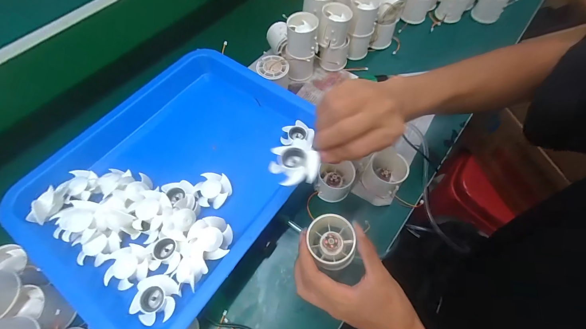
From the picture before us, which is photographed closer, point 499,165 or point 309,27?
point 309,27

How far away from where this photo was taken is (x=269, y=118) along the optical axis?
0.387 m

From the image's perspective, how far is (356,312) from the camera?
0.825 ft

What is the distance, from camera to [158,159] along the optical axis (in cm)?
39.7

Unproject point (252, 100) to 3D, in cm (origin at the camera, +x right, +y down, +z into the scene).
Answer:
(-6.2, -9.6, 39.0)

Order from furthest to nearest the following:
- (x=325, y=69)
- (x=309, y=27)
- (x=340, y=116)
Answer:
1. (x=325, y=69)
2. (x=309, y=27)
3. (x=340, y=116)

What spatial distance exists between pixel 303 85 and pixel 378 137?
1.006ft

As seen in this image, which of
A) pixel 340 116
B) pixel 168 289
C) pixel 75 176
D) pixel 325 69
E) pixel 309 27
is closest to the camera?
pixel 340 116

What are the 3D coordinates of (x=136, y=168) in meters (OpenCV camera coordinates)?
(-0.229, 0.006, 0.377)

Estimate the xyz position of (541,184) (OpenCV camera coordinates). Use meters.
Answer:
(0.548, 0.044, 0.569)

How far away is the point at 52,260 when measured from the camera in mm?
265

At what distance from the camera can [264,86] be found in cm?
37.0

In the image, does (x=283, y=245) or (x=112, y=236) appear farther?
(x=283, y=245)

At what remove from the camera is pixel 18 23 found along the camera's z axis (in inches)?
24.30

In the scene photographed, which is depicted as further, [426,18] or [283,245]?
[426,18]

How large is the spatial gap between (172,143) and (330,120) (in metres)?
0.294

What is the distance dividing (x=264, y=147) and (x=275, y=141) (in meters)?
0.024

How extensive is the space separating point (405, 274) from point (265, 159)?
0.316m

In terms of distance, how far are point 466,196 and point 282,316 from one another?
652 mm

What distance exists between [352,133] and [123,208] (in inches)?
10.13

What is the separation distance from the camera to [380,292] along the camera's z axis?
0.849 feet

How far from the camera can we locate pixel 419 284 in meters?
0.437

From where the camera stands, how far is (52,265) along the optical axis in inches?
10.31
